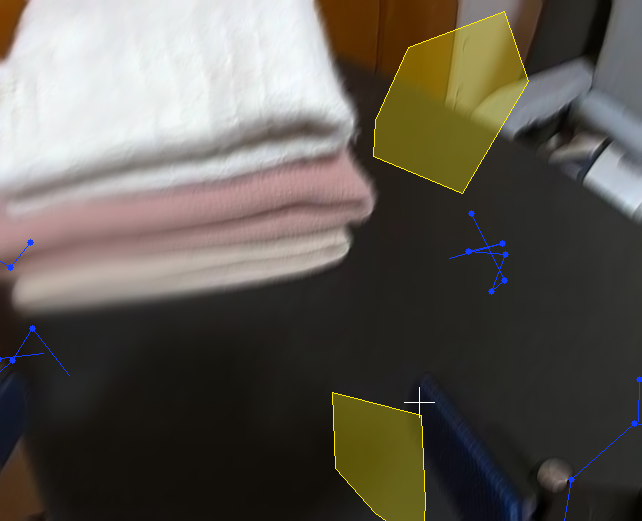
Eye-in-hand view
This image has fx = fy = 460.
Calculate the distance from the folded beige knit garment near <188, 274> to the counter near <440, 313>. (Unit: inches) 7.3
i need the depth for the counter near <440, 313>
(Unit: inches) 12.8
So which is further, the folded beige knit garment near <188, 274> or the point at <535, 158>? point at <535, 158>
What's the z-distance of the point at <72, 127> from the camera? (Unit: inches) 10.6
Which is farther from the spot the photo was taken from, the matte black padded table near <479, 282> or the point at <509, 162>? point at <509, 162>
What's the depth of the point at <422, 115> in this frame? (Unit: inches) 21.4
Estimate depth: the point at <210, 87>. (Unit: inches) 11.4
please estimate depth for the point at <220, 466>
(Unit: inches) 9.4
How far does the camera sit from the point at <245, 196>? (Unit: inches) 12.3
